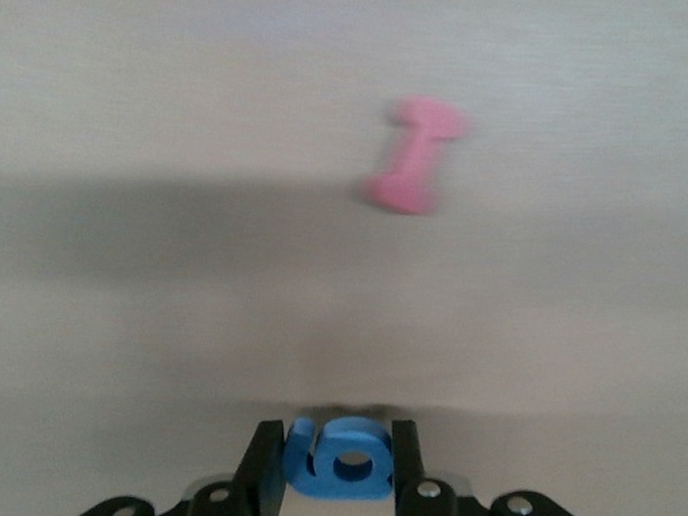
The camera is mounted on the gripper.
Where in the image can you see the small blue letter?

<339, 457>

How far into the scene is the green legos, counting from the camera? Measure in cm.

No green legos in this image.

